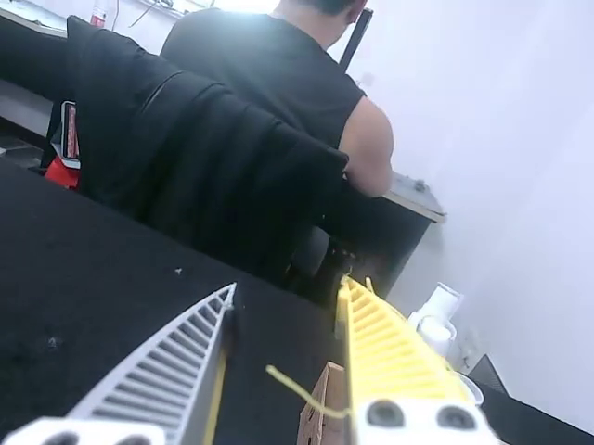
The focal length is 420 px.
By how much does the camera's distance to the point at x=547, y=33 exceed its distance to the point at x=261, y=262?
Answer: ~0.90 meters
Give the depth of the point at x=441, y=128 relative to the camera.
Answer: ~1.69 meters
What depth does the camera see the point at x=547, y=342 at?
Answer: ~1.12 meters
